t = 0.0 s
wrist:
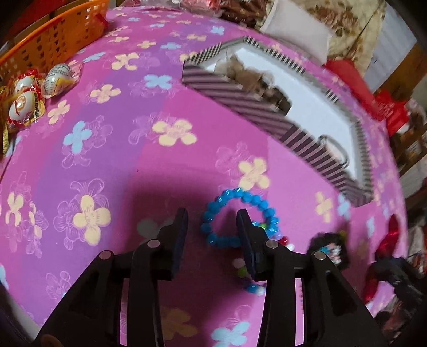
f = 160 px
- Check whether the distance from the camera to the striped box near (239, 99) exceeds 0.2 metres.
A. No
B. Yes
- A
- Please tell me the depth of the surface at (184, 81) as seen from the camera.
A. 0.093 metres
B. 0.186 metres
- B
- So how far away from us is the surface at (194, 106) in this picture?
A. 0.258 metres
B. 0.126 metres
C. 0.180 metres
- C
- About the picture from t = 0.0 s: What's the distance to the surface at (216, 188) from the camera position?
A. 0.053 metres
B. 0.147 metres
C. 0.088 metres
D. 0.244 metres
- B
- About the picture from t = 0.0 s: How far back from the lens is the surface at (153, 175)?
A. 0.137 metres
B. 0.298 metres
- A
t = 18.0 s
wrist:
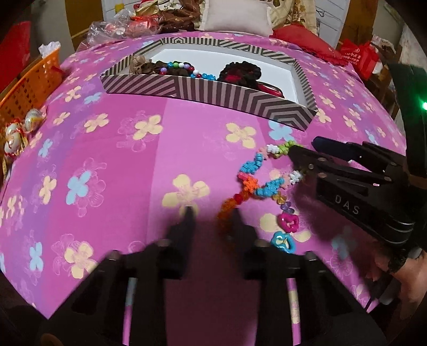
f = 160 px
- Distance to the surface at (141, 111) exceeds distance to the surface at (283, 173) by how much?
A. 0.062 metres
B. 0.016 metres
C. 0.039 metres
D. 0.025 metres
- C
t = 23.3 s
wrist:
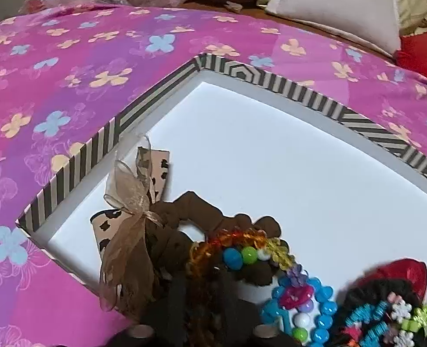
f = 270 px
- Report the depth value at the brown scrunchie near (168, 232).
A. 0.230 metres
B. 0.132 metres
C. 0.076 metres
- B
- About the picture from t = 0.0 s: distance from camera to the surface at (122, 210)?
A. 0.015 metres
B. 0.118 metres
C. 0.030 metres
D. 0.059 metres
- B
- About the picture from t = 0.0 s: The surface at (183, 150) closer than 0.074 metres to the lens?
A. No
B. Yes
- A
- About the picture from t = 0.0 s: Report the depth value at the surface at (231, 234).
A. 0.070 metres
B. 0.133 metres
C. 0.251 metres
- B
